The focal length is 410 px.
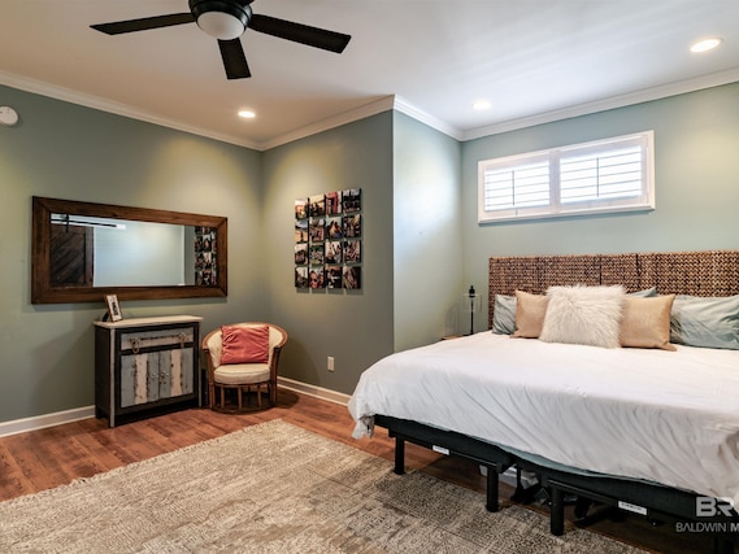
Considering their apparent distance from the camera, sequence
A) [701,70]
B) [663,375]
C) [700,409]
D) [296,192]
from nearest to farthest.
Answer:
[700,409], [663,375], [701,70], [296,192]

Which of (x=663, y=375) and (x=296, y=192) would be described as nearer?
(x=663, y=375)

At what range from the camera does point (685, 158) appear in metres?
3.30

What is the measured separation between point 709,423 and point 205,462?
2682mm

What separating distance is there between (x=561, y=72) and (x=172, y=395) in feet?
13.6

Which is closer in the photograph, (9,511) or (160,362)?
(9,511)

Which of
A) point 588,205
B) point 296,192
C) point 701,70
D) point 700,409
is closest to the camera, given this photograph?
point 700,409

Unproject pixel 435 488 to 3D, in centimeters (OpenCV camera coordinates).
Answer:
(38, 121, 237)

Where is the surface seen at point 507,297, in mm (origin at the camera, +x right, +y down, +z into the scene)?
(1257, 190, 3782)

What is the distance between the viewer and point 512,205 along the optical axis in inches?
165

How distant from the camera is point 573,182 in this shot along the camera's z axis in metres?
3.83

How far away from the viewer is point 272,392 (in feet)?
12.6

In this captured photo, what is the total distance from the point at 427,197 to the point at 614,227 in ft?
5.44

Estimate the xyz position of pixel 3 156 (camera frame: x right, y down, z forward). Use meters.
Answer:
(-2.79, -0.92, 3.14)

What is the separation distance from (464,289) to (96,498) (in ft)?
11.7

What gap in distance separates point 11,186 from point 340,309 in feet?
9.24

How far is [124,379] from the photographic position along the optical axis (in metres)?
3.39

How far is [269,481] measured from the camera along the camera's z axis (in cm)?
244

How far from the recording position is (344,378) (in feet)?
13.1

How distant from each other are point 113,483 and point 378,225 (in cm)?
265

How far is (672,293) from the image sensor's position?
10.9ft

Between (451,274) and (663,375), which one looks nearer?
(663,375)

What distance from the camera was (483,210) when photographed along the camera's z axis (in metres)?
4.37
